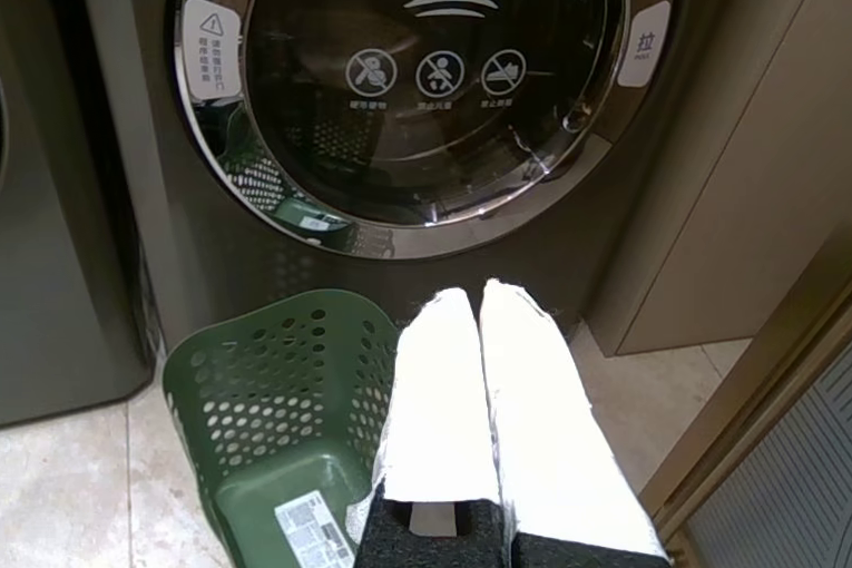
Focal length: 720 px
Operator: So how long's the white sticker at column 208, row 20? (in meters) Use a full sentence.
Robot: The span of the white sticker at column 208, row 20 along its longest direction is 0.091 m.
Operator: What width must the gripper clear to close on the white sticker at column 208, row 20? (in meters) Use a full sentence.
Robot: The span of the white sticker at column 208, row 20 from edge to edge is 0.054 m.
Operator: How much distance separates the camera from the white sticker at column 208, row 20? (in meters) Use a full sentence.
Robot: Judging by eye, the white sticker at column 208, row 20 is 0.648 m from the camera.
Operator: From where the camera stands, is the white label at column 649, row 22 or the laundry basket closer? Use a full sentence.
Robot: Comparing how far the white label at column 649, row 22 and the laundry basket are from the camera, the nearer is the white label.
